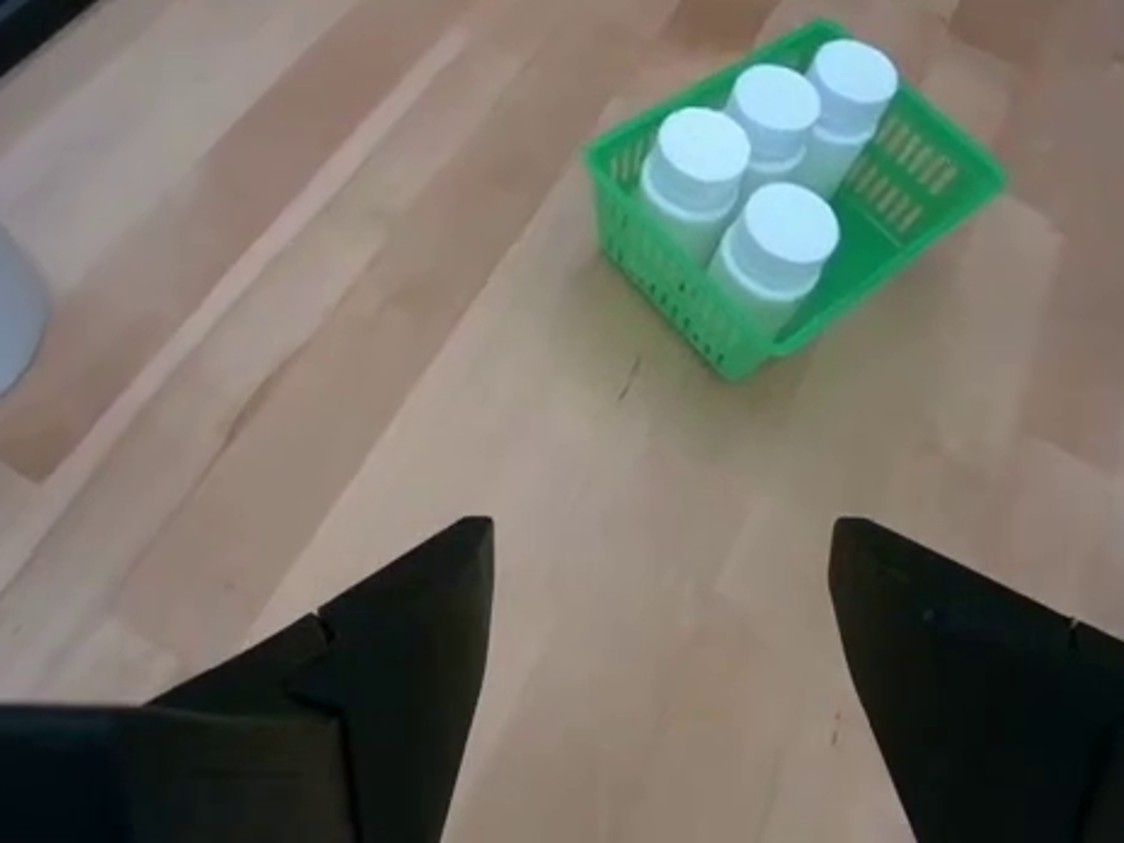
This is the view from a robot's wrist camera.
Q1. The bottle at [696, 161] narrower than 0.7 in? Return a boolean.
A1. False

Q2. For horizontal centring in the photo, must the cap at [853, 76] travel left or right?
A2. left

Q3. The bottle is where the basket at [924, 178] has to end up. Which way does it move, left or right?
A3. left

Q4. width of the cap at [853, 76] more than 0.7 in? Return a boolean.
A4. True

